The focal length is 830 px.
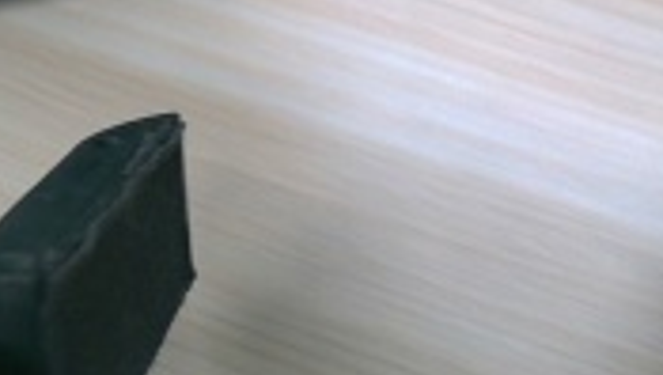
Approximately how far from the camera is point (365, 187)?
0.125 metres

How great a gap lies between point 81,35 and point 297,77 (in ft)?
0.132

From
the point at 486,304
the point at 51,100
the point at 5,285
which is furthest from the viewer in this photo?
the point at 51,100

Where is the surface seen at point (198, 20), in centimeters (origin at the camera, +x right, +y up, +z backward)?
(-2.3, 2.9, -14.4)

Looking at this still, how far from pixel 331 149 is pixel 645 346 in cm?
5.4

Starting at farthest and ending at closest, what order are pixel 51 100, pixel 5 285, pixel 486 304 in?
pixel 51 100 → pixel 486 304 → pixel 5 285

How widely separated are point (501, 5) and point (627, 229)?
0.044 m

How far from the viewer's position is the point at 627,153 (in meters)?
0.121

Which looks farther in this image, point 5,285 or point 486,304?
point 486,304

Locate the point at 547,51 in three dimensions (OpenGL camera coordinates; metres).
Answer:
(0.036, 0.022, -0.132)

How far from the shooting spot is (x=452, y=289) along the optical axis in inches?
4.58

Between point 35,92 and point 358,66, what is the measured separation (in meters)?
0.054

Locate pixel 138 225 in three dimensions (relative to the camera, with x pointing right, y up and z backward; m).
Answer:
(-0.018, -0.003, -0.081)

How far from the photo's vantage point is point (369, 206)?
0.406ft

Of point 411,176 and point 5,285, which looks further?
point 411,176

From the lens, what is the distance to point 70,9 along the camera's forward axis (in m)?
0.149

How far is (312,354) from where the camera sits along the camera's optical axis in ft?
0.378

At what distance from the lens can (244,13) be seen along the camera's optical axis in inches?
5.66

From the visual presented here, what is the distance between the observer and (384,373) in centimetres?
11.3

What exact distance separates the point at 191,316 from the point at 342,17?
0.182 feet

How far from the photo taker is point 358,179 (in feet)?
0.414

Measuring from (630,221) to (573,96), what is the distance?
22 millimetres
